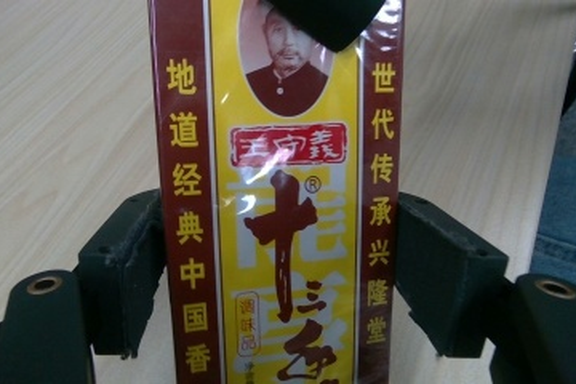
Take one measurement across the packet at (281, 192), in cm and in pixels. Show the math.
Real size ~ 5.6 cm
Opposite edges: (162, 192), (396, 192)
Apparent size = 396 - 162 = 234 px
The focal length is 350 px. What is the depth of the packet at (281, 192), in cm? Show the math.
Distance = focal length * real size / apparent size = 350 * 5.6 / 234 = 8.4 cm
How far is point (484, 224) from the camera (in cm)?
15.4
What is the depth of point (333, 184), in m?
0.08
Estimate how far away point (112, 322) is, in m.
0.07
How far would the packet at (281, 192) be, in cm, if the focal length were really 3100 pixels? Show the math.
Distance = focal length * real size / apparent size = 3100 * 5.6 / 234 = 74.2 cm
